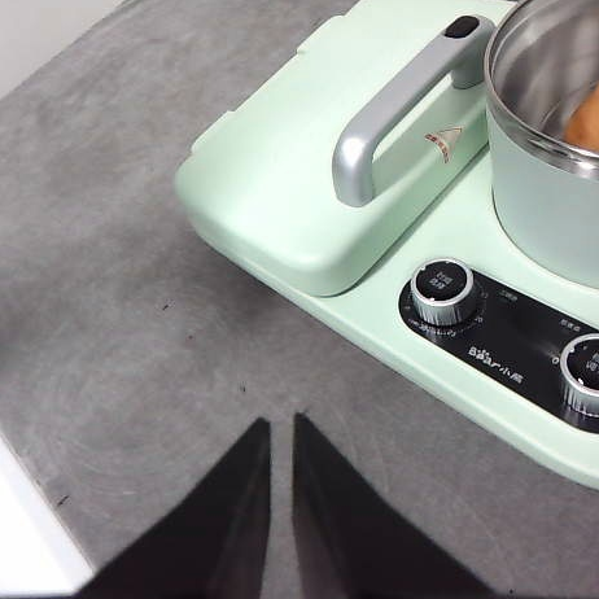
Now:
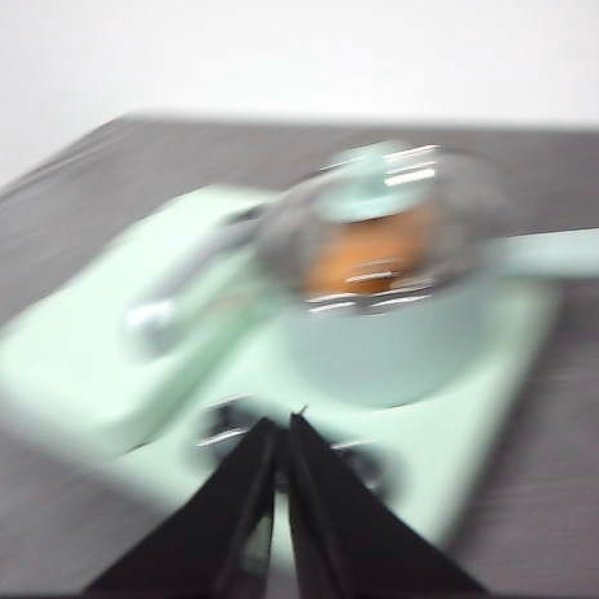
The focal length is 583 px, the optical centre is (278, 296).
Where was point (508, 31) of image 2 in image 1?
out of view
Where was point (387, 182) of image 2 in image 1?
out of view
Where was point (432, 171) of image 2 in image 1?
out of view
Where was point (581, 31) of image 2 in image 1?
out of view
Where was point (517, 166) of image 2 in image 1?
out of view
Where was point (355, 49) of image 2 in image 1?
out of view
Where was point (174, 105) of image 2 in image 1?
out of view
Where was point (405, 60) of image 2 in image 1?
out of view
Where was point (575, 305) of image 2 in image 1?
out of view
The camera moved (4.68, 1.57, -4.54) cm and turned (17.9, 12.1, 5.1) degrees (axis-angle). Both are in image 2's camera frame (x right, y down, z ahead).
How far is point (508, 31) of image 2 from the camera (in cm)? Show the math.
In image 1: out of view, so can't triangulate
Depth by eye ≈ 64.5 cm
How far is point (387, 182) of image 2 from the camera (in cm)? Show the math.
In image 1: out of view, so can't triangulate
Depth by eye ≈ 33.9 cm
